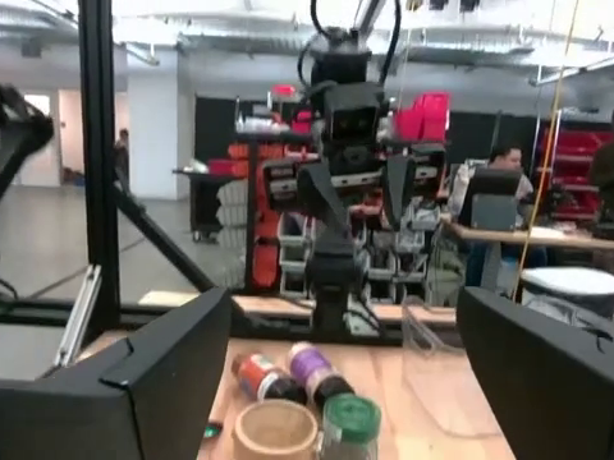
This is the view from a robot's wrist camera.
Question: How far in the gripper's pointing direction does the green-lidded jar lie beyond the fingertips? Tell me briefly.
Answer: Something like 6.0in.

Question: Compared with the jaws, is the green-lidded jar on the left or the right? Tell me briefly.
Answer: Hmm, right.

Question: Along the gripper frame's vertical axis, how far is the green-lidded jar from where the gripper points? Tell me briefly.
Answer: Shift 7.2in down to line up.

